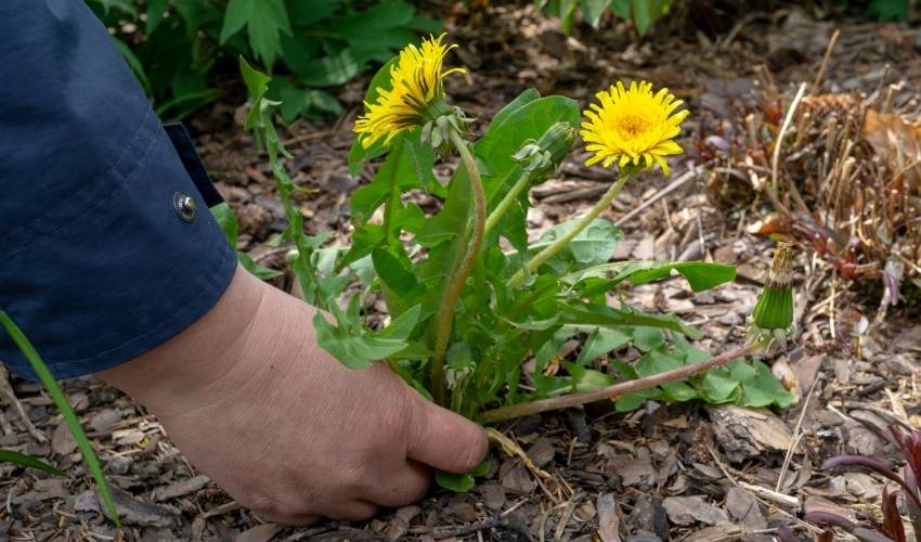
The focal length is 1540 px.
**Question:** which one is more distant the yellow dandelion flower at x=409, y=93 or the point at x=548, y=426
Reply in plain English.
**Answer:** The point at x=548, y=426, I'd say.

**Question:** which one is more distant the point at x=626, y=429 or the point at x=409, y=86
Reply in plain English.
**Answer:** The point at x=626, y=429, I'd say.

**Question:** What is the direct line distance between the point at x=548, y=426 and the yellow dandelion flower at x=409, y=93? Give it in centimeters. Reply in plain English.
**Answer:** That's roughly 16.7 centimetres.

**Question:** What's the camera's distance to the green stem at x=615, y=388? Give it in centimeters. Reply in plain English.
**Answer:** The green stem at x=615, y=388 sits about 55.2 centimetres away.

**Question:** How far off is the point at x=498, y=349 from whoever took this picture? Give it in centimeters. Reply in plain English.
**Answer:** 54.7 centimetres, roughly.

